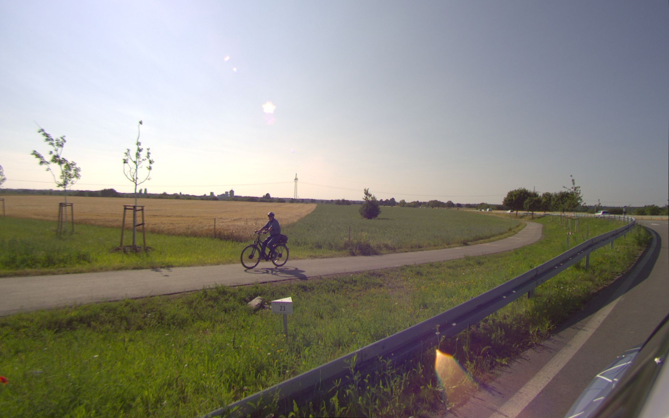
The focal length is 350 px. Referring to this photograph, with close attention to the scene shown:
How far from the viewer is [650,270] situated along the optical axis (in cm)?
805

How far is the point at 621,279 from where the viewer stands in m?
7.19

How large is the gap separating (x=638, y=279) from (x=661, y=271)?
1.52 meters

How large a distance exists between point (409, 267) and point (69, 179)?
19.8m

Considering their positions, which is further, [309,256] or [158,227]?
[158,227]

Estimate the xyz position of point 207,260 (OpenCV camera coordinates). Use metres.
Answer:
(-4.10, 1.78, 11.56)

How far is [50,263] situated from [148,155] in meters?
5.67

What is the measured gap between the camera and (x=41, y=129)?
19.5 meters

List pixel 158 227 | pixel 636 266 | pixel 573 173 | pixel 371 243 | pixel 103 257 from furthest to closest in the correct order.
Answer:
pixel 573 173
pixel 158 227
pixel 371 243
pixel 103 257
pixel 636 266

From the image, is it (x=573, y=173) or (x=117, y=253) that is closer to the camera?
(x=117, y=253)

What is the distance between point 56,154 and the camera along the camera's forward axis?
19.5 metres

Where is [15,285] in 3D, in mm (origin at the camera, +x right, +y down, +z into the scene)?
(-6596, 1625, 7253)

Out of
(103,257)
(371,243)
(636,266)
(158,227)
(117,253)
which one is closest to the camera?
(636,266)

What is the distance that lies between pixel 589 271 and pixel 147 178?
14938 mm

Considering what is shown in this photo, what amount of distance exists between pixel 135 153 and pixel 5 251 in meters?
5.00

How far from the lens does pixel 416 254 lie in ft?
57.8

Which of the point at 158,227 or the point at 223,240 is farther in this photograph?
the point at 158,227

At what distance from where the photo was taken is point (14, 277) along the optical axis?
8018mm

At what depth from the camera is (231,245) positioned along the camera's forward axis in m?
17.0

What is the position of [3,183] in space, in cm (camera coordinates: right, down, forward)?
(-2791, -177, 2954)

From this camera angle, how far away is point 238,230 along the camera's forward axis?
19822 mm

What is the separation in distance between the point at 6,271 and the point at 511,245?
93.8 feet

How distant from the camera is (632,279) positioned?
22.9 ft
